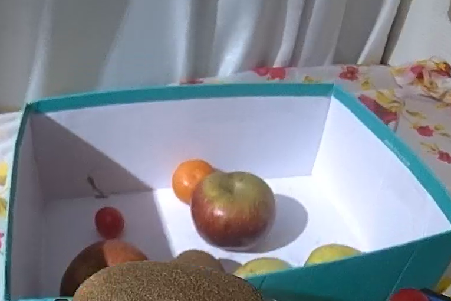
Which direction, as seen by the camera, would carry the small red tomato at [109, 221] toward the apple rather than away from it: left or right?
right

Suppose someone at the camera is told the small red tomato at [109, 221] is rightward of the apple. Were they told the truth?
no

